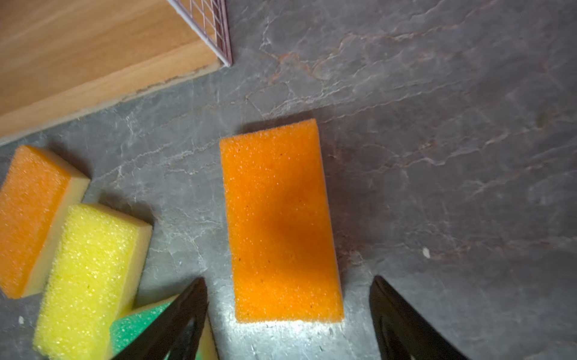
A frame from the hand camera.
Edge to edge, how wide is the shelved orange sponge located at <285, 271>, in mm?
Answer:
67 millimetres.
What's farther from the viewpoint: the shelved orange sponge located at <285, 271> or the yellow sponge located at <103, 246>?
Answer:
The yellow sponge.
